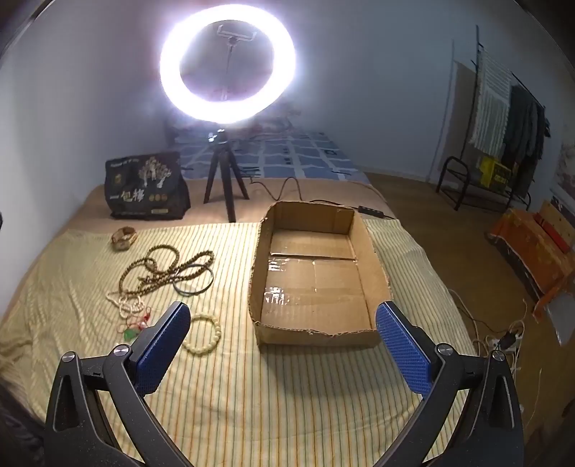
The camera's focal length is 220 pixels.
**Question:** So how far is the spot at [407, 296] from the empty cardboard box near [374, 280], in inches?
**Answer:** 3.4 inches

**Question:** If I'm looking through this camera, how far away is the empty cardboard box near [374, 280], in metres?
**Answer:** 0.296 metres

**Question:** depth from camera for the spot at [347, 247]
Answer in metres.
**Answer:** 0.400 metres

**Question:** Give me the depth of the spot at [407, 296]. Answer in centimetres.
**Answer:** 31.7 centimetres

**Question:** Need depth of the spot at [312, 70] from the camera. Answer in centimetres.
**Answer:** 124.6 centimetres

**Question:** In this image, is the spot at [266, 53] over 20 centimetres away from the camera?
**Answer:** Yes

